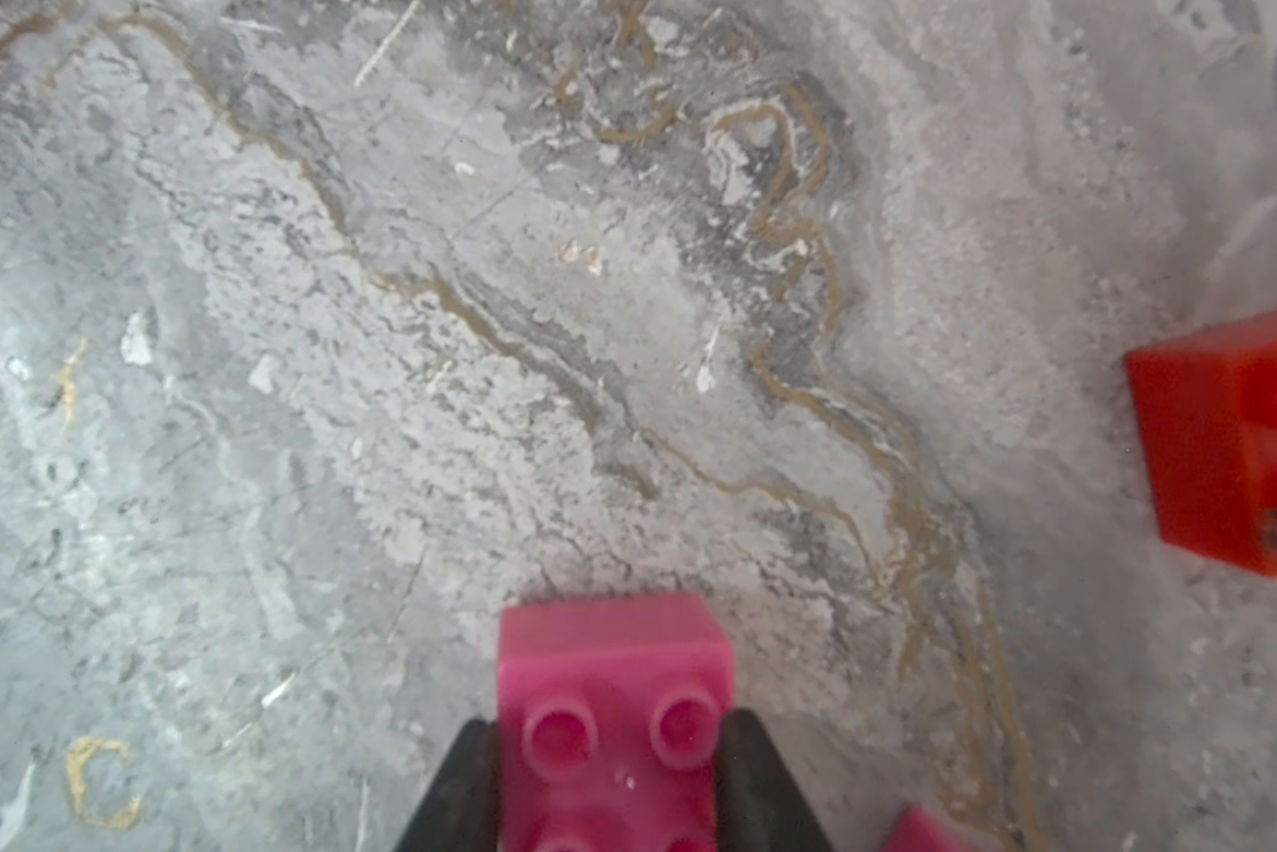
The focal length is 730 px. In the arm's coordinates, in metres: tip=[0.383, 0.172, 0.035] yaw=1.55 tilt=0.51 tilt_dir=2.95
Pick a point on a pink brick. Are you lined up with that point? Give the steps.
Pink brick: pixel (612, 667)
Spot straight below the gripper: (620, 757)
Offset right in the image ≈ -0.001 m
Offset up in the image ≈ 0.012 m
Image right, in the arm's axes = (cos(yaw), sin(yaw)) = (cos(1.55), sin(1.55)) = (0.021, 1.000)
Image up, in the arm's axes = (-sin(yaw), cos(yaw)) = (-1.000, 0.021)
Move = offset right × image right + offset up × image up = -0.001 × (0.021, 1.000) + 0.012 × (-1.000, 0.021) = (-0.012, -0.001) m
New position = tip + move = (0.383, 0.172) + (-0.012, -0.001) = (0.371, 0.171) m
Distance to move = √((-0.012)² + (-0.001)²) = 0.012 m
Lined up (within 0.02 m)? 0.012 < 0.02, so yes
